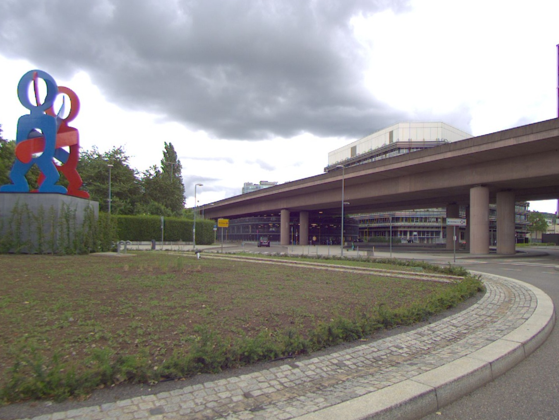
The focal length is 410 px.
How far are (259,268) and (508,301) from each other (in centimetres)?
642

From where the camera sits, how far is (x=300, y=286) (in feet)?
29.5

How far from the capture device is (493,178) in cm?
4544

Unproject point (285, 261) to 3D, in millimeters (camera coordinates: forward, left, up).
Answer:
(15701, -221, -1931)

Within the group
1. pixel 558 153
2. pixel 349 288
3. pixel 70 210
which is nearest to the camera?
pixel 349 288

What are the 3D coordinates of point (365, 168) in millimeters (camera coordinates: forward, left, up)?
(57545, -12222, 5605)

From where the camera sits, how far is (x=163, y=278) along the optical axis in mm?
9404

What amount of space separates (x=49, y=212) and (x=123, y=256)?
3.29 m

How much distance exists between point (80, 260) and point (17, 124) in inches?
306

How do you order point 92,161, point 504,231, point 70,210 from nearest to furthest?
point 70,210, point 504,231, point 92,161

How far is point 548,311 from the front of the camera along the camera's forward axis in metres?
6.82

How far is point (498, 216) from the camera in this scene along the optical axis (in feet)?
160

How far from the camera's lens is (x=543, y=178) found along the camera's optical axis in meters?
44.5

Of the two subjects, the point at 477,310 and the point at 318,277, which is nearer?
the point at 477,310

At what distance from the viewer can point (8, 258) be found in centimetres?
1303

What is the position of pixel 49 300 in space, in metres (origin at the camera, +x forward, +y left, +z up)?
(6.93, 3.92, -1.48)

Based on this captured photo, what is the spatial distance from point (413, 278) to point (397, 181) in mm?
48326

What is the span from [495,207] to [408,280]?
1760 inches

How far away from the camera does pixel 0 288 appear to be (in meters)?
7.73

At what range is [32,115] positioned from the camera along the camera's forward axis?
674 inches

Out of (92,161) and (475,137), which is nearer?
(475,137)

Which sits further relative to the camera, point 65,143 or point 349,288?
point 65,143

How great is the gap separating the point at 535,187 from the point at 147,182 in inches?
2258
